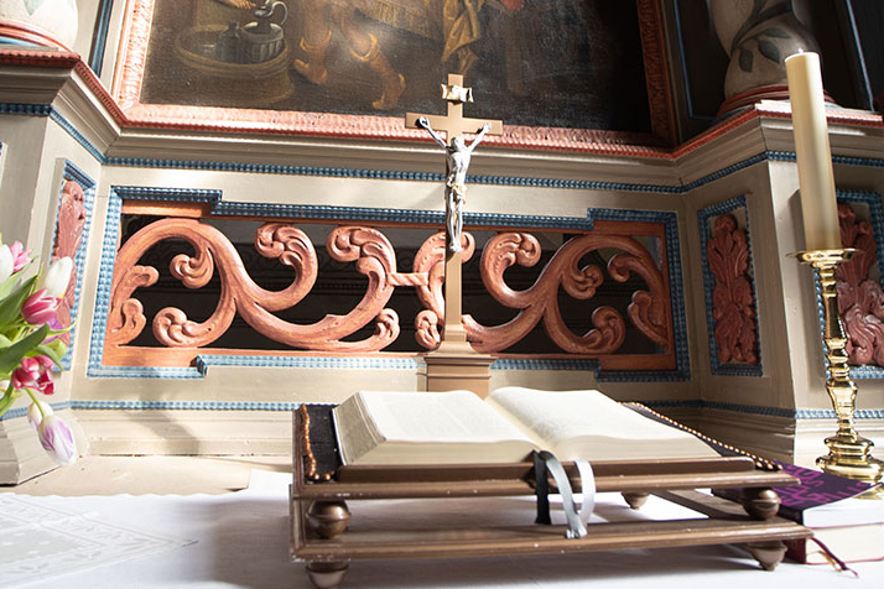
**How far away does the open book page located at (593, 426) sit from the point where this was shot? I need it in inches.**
approx. 28.1 in

